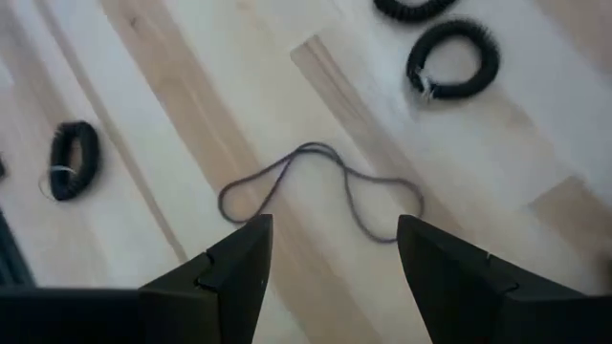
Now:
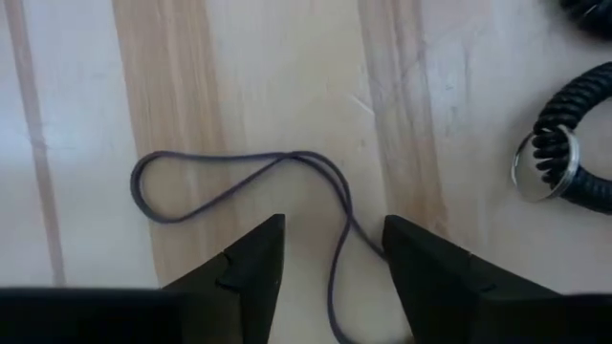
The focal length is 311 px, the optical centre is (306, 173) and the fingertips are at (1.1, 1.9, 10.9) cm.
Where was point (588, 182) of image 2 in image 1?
[442, 89]
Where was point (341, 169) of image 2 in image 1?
[326, 143]
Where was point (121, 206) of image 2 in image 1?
[216, 224]
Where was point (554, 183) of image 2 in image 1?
[423, 92]
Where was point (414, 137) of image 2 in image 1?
[359, 113]
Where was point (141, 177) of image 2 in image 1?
[222, 203]
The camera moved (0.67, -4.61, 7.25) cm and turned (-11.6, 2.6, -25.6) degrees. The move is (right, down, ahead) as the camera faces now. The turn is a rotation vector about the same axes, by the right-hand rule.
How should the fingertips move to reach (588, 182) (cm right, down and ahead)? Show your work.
Match in image 1: (442, 89)
Lens distortion: small
With the camera's turn undone = (442, 89) rotated by (11.6, -2.6, 25.6) degrees = (471, 90)
Disparity in x = 471 - 588 = -117 px
Pixels from centre = 471 - 306 = 165 px
Depth = (focal length · move right - pixels from centre · move ahead) / disparity = (311 · 0.67 - 165 · 7.25) / (-117) = (208.37 - 1196.25) / (-117) = -987.88 / (-117) = 8.4 cm
Right of the camera = (x - centre x) · depth / focal length = (588 - 306) · 8.4 / 311 = 7.6 cm
Down from the camera = (y - centre y) · depth / focal length = (182 - 173) · 8.4 / 311 = 0.2 cm
From the fingertips = (right, down, depth) - fingertips = (7.6, 0.2, 8.4) - (1.1, 1.9, 10.9) = (6.5, -1.7, -2.5) cm
Would the fingertips close on that exact spot? no
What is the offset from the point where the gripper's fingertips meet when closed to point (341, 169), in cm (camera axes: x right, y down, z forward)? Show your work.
Match in image 1: (326, 143)
Lens distortion: small
With the camera's turn undone = (326, 143) rotated by (11.6, -2.6, 25.6) degrees = (338, 89)
Disparity in y = 89 - 169 = -80 px
Pixels from centre = 89 - 173 = -84 px
Depth = (focal length · move down - pixels from centre · move ahead) / disparity = (311 · (-4.61) - (-84) · 7.25) / (-80) = (-1433.71 - (-609)) / (-80) = -824.71 / (-80) = 10.3 cm
Right of the camera = (x - centre x) · depth / focal length = (341 - 306) · 10.3 / 311 = 1.2 cm
Down from the camera = (y - centre y) · depth / focal length = (169 - 173) · 10.3 / 311 = -0.1 cm
From the fingertips = (right, down, depth) - fingertips = (1.2, -0.1, 10.3) - (1.1, 1.9, 10.9) = (0.1, -2.0, -0.6) cm
Would the fingertips close on that exact spot? no
